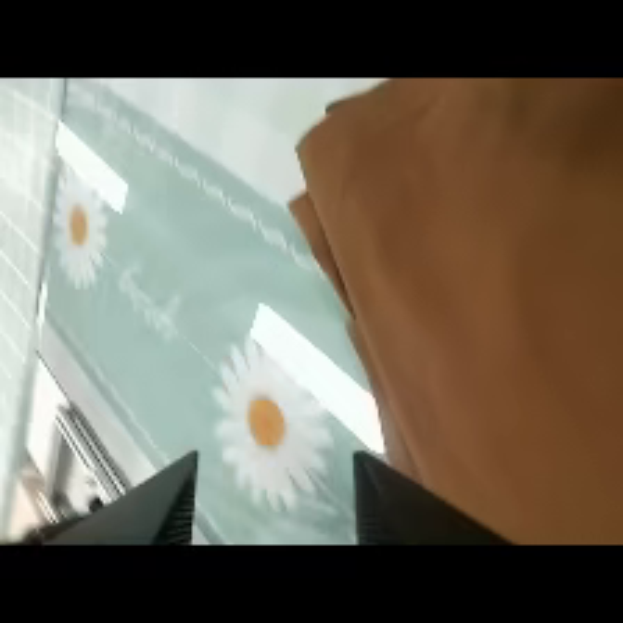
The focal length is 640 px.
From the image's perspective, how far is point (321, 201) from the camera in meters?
0.337

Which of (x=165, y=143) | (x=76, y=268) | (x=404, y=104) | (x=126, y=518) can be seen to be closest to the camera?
(x=126, y=518)

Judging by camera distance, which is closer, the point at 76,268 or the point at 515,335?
the point at 515,335

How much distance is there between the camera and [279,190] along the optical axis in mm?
382

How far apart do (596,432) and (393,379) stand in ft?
0.317

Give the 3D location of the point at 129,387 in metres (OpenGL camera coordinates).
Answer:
(-0.131, -0.038, -0.591)

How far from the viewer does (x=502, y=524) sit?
28.7cm

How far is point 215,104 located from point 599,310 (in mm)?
280

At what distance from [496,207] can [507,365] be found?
6.8cm

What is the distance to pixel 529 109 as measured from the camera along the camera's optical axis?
25.4 centimetres

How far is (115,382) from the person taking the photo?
616 mm

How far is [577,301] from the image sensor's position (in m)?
0.250

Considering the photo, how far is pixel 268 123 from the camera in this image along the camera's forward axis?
15.02 inches

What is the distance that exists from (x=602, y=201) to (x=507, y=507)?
0.443 ft

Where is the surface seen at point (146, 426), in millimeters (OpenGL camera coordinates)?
(-112, -72, -574)

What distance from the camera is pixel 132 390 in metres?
0.588

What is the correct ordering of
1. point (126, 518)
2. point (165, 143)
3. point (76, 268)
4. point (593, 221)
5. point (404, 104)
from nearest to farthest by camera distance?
1. point (126, 518)
2. point (593, 221)
3. point (404, 104)
4. point (165, 143)
5. point (76, 268)

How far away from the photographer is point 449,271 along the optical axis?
0.952 ft

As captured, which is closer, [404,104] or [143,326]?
[404,104]

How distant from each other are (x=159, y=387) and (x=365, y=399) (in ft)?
0.789

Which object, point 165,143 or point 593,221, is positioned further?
point 165,143

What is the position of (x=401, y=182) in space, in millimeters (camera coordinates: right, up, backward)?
(63, 78, -304)

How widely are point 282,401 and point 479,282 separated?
0.558 feet
